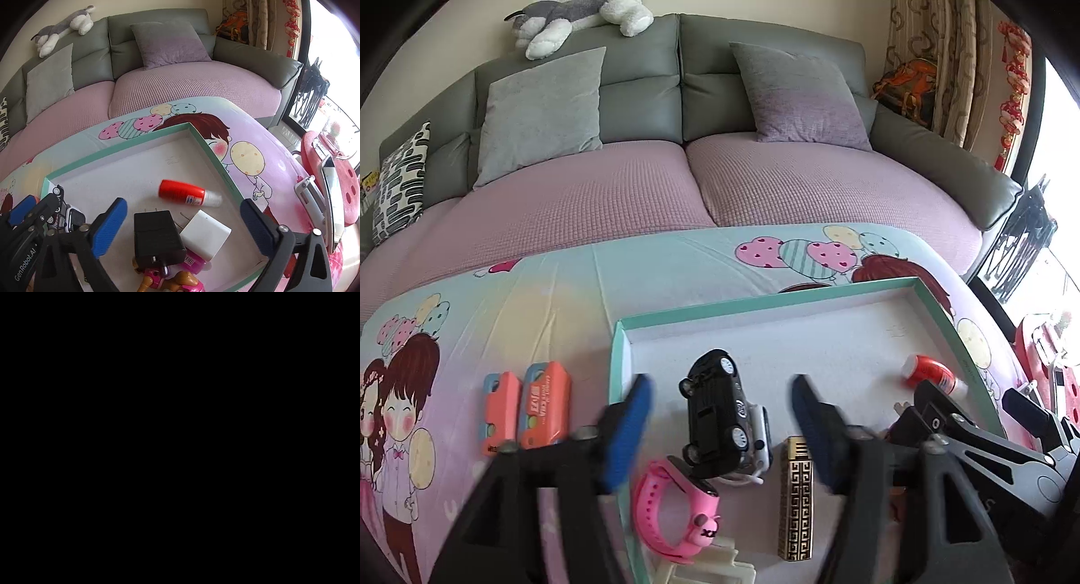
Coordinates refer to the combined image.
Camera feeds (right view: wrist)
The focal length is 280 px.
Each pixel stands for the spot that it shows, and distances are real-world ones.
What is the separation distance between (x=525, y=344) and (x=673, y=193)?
1.082 feet

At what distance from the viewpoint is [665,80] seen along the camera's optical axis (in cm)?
63.9

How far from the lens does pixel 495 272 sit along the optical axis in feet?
0.895

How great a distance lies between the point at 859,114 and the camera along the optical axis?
64.8 cm

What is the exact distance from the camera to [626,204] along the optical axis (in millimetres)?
387

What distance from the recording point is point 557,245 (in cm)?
33.0

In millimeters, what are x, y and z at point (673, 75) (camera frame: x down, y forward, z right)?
(-757, 643, -148)

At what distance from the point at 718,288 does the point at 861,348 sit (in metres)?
0.140

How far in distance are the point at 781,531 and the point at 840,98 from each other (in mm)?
991

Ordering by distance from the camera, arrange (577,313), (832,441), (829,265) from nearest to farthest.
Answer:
(832,441) < (577,313) < (829,265)

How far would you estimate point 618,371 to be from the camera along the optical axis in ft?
0.568

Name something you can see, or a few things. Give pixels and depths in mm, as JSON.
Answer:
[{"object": "cartoon cloth", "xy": [540, 306], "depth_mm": 235}, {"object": "gold-patterned lighter", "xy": [795, 495], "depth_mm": 126}, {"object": "black toy car", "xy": [716, 413], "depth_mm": 132}, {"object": "pink watch", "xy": [675, 508], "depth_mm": 136}, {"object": "green-rimmed tray", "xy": [931, 305], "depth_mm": 219}]

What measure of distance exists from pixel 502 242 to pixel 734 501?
45.9 centimetres

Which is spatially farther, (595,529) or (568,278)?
(568,278)

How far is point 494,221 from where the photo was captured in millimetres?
363

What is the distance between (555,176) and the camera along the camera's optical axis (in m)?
0.460

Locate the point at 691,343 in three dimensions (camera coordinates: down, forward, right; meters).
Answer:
(0.026, 0.211, -0.021)
